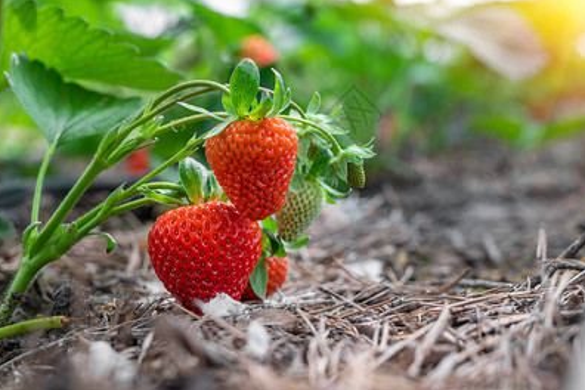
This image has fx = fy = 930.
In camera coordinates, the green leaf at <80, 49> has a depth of 313 millimetres.
